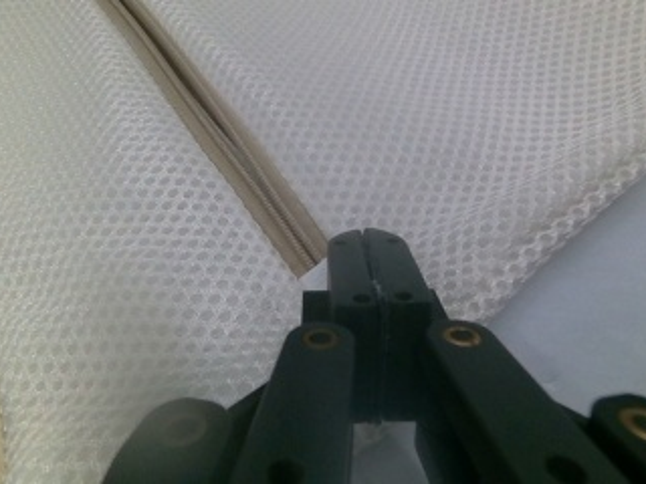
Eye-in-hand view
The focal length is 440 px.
> What is the distance between the camera and the point at <105, 150>? Measure in cm. Leave out the unit.
12.6
> The point at <19, 448> or the point at <418, 156>, which one's closer?
point at <19, 448>
> Estimate the distance between the camera and the point at <410, 359>. Measure in cm. Leave out the unit.
7.6
